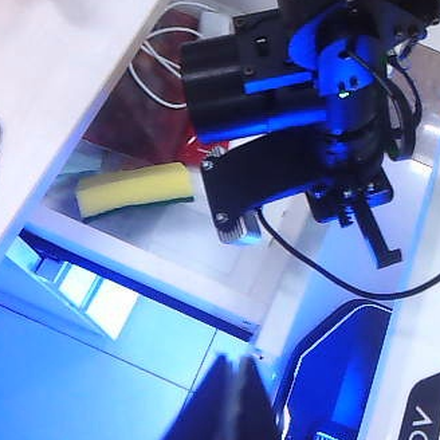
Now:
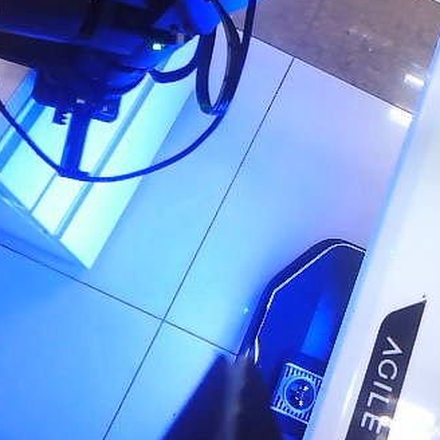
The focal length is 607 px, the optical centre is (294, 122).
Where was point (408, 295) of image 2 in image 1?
[435, 362]
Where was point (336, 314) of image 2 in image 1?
[365, 380]
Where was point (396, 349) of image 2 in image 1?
[426, 419]
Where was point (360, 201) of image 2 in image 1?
hidden
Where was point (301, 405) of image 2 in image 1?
out of view
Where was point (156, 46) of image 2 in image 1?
moved
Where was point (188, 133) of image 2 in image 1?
hidden
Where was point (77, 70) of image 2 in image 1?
moved
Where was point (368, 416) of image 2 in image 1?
out of view
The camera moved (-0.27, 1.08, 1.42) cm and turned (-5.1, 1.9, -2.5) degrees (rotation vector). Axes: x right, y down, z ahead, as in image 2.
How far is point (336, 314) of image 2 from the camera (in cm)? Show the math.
Match in image 1: (365, 380)
Lens distortion: small
Corrected for the turn = (365, 380) rotated by (5.1, -1.9, 2.5) degrees = (333, 320)
Parallax in y = 320 − 314 = 6 px, too small to triangulate
Depth ≈ 107.7 cm
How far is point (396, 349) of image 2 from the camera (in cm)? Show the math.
Match in image 1: (426, 419)
Lens distortion: small
Corrected for the turn = (426, 419) rotated by (5.1, -1.9, 2.5) degrees = (389, 358)
Parallax in y = 358 − 349 = 9 px, too small to triangulate
Depth ≈ 42.7 cm
